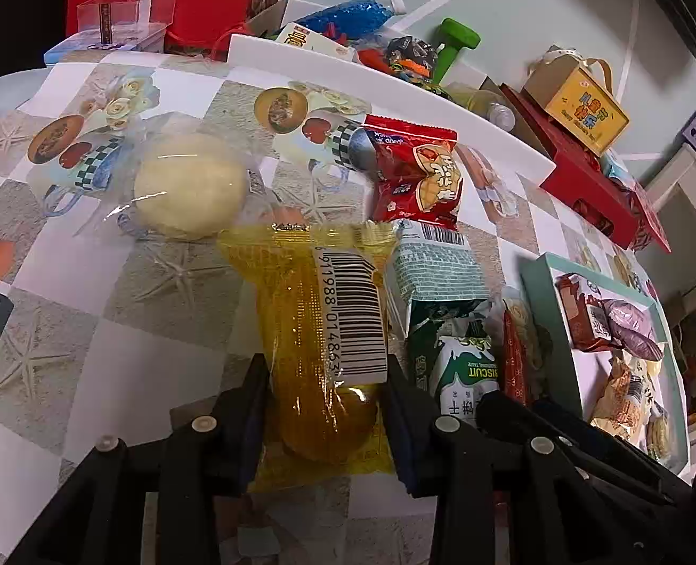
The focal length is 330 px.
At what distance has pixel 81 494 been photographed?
4.2 centimetres

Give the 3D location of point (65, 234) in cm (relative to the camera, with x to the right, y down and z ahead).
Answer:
(-14.9, -2.6, 12.4)

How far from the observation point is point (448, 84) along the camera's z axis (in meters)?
0.53

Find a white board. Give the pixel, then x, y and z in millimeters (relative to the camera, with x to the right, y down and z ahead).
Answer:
(377, 74), at (32, -203, 274)

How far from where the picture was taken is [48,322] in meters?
0.10

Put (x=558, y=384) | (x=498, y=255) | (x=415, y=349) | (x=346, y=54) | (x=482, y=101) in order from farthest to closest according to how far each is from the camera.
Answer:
(x=482, y=101), (x=346, y=54), (x=498, y=255), (x=558, y=384), (x=415, y=349)

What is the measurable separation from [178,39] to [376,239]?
1.370ft

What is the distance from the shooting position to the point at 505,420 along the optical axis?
123mm

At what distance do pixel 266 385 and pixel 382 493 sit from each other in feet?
0.26

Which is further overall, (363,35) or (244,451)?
(363,35)

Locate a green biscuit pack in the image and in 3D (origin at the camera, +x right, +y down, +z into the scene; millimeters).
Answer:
(451, 313), at (58, 17, 175)

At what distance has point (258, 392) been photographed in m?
0.09

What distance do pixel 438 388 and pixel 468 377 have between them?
0.058 ft

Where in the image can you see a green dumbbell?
(454,42)

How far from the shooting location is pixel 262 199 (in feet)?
0.60

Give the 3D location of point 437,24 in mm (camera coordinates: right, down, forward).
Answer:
(177, -471, 447)

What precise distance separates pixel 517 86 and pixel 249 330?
2.295 ft

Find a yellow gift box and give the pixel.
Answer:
(579, 106)

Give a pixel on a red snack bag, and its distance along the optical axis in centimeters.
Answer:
[419, 175], 18.1 centimeters

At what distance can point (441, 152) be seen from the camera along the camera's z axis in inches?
7.30

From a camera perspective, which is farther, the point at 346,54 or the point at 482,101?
the point at 482,101

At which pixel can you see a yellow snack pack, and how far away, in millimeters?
(323, 340), 98 millimeters

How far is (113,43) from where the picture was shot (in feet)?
0.74
